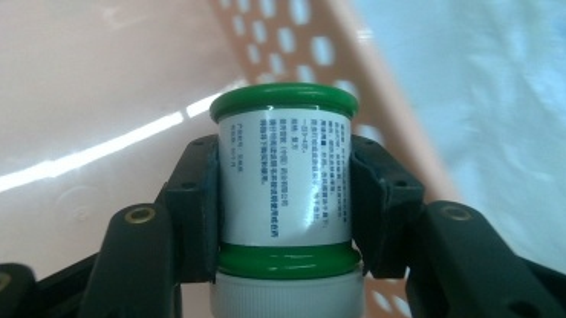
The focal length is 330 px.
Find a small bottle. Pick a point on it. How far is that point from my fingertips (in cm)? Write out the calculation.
Where the fingertips would meet: pixel (278, 169), depth ~ 10.8 cm
Small bottle: pixel (273, 193), depth ~ 7.2 cm
Forward = object depth - fingertip depth = 7.2 - 10.8 = -3.6 cm
Right of the fingertips ~ -0.3 cm
Down from the fingertips ~ 0.7 cm
Straight-line distance = sqrt(forward**2 + right**2 + down**2) = sqrt((-3.6)**2 + (-0.3)**2 + 0.7**2) = 3.7 cm
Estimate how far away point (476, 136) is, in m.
0.183
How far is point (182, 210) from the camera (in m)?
0.065
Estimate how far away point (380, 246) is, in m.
0.067
